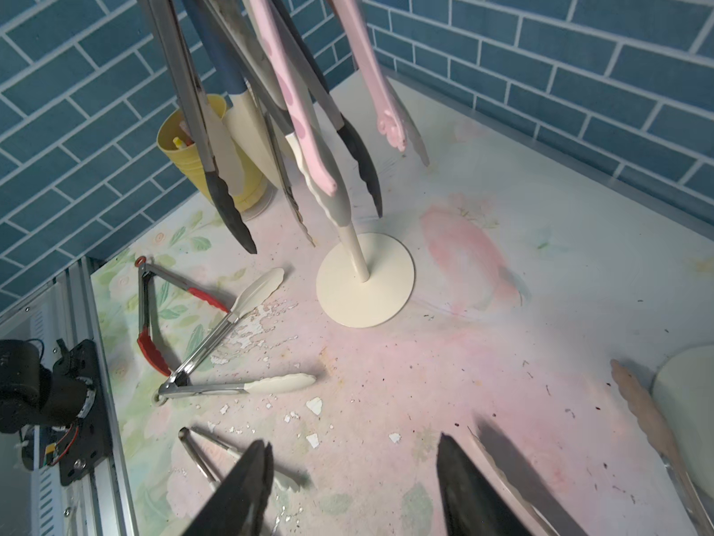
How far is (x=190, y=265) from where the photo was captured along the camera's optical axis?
1.718ft

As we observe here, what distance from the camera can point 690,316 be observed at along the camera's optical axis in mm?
329

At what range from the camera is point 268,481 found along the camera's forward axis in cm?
9.3

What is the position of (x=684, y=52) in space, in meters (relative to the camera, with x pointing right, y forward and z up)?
(0.319, 0.316, 0.196)

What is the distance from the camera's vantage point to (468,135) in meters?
0.521

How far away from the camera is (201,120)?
0.590 feet

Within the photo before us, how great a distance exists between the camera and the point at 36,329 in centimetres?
53.2

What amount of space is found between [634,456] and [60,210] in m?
0.888

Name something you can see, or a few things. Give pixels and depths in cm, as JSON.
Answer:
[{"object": "yellow cup", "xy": [254, 195], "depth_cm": 51.4}]

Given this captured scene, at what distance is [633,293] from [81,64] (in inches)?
31.79

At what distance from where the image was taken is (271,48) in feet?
0.477

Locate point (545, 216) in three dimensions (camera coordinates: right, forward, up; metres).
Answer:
(0.251, 0.419, 0.063)

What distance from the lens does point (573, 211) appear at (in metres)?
0.413

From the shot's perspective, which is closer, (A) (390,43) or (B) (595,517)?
(B) (595,517)

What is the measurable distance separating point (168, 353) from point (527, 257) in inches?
20.88

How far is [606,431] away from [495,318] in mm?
137

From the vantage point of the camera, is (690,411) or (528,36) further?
(528,36)

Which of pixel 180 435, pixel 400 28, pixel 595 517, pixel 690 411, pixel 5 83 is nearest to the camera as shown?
pixel 595 517
